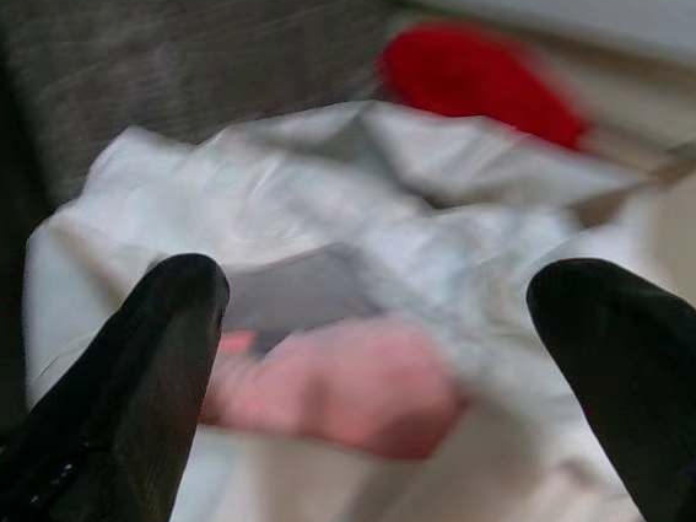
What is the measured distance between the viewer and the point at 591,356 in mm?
87

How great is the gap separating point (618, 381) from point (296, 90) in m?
0.461

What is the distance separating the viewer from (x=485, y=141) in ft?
1.109

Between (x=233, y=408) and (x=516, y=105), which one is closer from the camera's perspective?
(x=233, y=408)

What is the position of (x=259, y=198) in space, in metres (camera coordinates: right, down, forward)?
(-0.067, -0.047, 0.374)

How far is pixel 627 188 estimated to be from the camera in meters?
0.241

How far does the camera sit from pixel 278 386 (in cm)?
29.2

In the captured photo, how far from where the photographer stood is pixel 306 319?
357 millimetres

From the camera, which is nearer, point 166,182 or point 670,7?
point 670,7

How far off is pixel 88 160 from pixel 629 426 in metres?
0.444

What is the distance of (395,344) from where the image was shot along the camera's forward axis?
1.053ft

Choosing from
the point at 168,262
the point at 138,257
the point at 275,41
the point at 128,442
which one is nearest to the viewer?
the point at 128,442

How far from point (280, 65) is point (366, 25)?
0.328 ft

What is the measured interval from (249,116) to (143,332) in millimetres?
439

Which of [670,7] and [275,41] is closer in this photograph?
[670,7]

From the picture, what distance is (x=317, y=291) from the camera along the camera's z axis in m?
0.358

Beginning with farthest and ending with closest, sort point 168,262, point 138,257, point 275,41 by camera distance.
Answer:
point 275,41, point 138,257, point 168,262

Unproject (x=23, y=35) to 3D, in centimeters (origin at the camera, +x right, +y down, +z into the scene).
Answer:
(-24.9, -17.3, 37.4)

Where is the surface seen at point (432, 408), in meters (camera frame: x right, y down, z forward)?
(0.047, 0.081, 0.276)

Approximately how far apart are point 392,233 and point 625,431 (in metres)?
0.253

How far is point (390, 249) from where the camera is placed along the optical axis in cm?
32.6

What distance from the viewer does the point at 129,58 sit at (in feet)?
1.365

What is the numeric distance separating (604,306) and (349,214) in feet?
0.879
